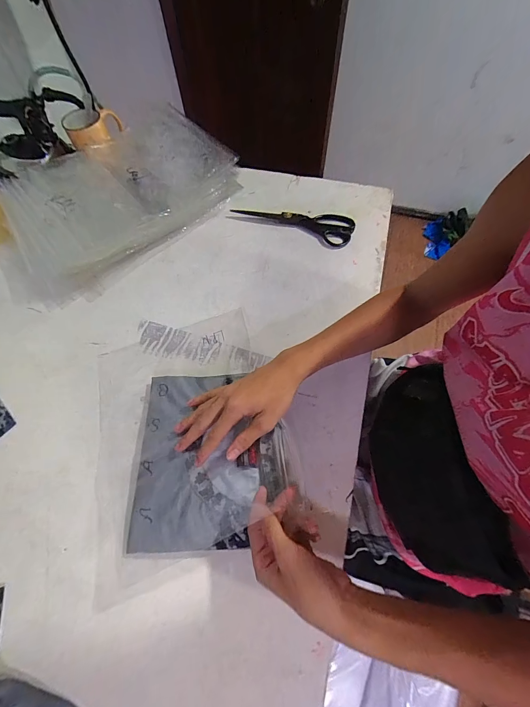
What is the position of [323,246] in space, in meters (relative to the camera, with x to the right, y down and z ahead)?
(0.111, -0.204, 0.599)

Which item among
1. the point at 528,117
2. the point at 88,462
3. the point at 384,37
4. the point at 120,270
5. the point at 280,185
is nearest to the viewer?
the point at 88,462

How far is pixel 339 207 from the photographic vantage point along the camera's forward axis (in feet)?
2.084

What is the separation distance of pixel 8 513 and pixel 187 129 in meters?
0.736

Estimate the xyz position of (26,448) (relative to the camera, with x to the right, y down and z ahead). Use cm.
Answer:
(-34.8, 13.8, 45.8)

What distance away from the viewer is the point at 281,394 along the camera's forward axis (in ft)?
1.231

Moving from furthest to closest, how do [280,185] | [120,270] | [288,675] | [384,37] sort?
[384,37] > [280,185] > [120,270] > [288,675]

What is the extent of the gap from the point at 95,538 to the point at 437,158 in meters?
1.794

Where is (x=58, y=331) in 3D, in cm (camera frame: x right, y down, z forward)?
(-36.1, -3.8, 55.0)

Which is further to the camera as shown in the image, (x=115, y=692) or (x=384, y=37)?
(x=384, y=37)

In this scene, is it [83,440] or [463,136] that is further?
[463,136]

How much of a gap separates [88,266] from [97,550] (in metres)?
0.447

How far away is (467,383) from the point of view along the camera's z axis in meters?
0.345

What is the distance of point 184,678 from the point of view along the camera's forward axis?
1.123 feet

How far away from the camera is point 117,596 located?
1.230 ft

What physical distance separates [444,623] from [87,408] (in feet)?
1.657

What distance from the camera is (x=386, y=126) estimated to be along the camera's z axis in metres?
1.268

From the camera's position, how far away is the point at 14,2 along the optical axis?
645 millimetres

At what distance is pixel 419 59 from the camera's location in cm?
110.2

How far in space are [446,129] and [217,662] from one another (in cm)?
181.0

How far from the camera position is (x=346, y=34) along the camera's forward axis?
0.918m

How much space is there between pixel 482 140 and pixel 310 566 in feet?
5.870
